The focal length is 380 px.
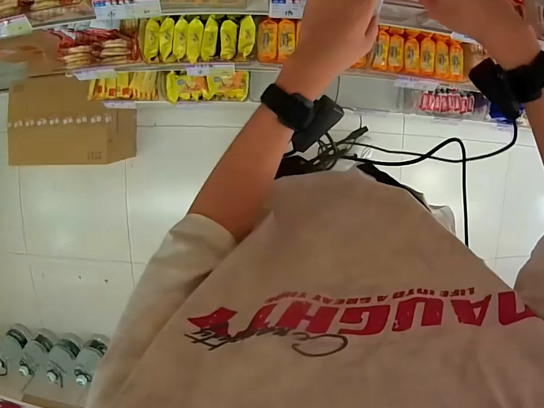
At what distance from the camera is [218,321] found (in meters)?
0.30

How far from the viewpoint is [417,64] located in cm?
75.0

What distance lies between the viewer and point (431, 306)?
265 millimetres

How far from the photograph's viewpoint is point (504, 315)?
0.782 feet

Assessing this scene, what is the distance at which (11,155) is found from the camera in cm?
121.9

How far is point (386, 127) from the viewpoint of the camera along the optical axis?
1.51m

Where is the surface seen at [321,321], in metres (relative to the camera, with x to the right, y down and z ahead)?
(0.037, 0.091, 0.278)

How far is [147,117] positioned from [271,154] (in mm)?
1203

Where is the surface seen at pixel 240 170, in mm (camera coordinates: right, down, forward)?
(-33, -35, 397)

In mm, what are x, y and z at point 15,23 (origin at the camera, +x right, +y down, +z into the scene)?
(-419, -274, 441)

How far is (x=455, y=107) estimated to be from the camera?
109.1cm

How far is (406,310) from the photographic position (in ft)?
0.89

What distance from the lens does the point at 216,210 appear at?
1.321ft

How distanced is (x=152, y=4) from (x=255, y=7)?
16.5 cm
